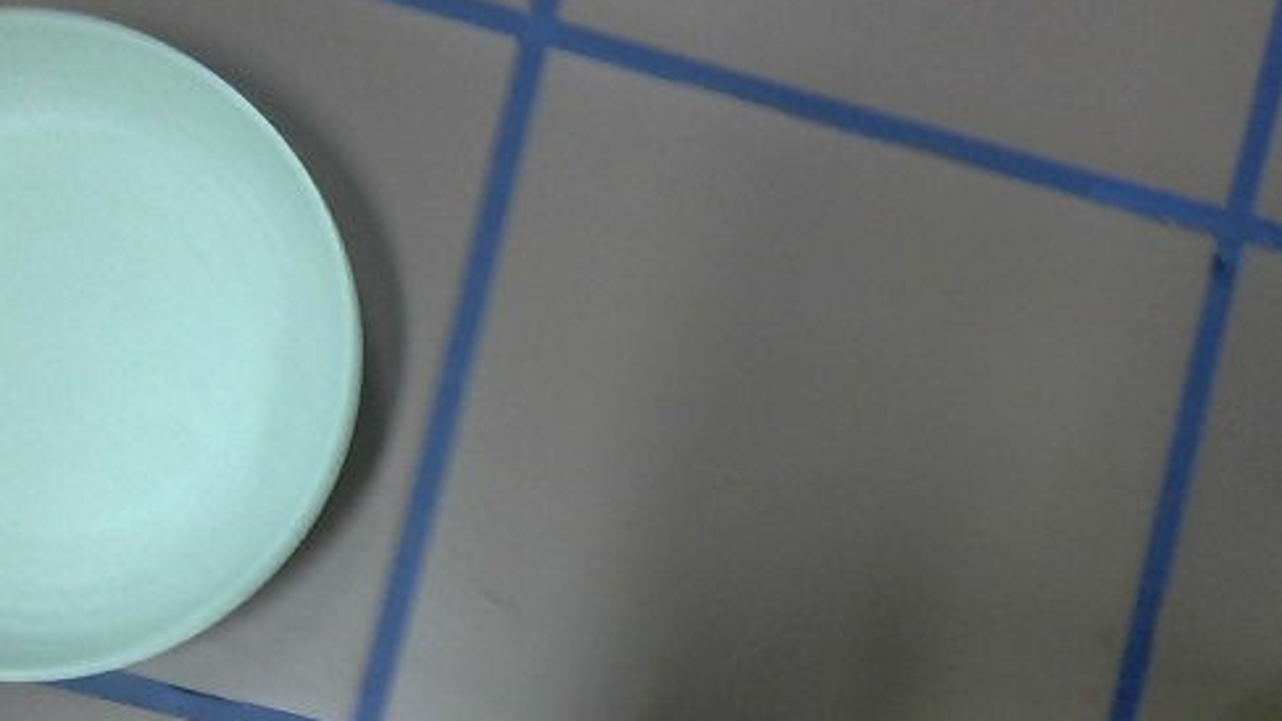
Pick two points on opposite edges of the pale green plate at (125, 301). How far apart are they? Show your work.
True span ≈ 19.5 cm
Opposite edges: (127, 30), (127, 661)
Span in the image = 661 - 30 = 631 px
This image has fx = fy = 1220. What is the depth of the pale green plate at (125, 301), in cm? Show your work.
Depth = focal length * true span / span in the image = 1220 * 19.5 / 631 = 37.7 cm
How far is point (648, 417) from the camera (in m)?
0.41
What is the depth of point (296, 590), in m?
0.40
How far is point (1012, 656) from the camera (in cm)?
41.1
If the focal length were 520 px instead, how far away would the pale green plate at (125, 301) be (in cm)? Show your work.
Depth = focal length * true span / span in the image = 520 * 19.5 / 631 = 16.1 cm
